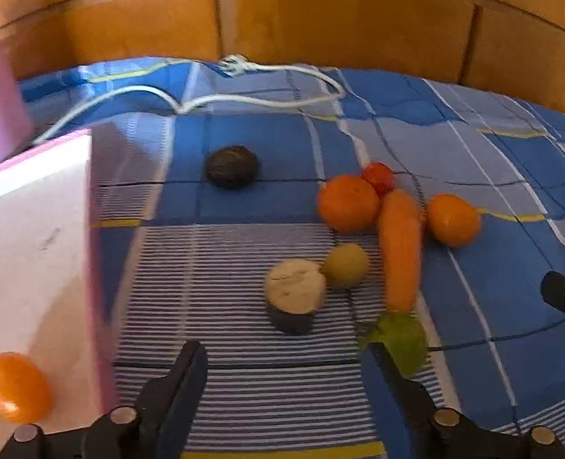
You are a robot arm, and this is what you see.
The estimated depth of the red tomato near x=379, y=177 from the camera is 10.0 in.
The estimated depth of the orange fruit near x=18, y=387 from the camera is 4.4 in.
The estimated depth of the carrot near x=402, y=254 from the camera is 7.6 in.
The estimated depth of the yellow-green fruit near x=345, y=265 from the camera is 7.4 in.
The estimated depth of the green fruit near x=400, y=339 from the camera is 5.6 in.
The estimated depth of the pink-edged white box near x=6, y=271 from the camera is 7.7 in.
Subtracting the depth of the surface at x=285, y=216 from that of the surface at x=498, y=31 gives 7.3 in.
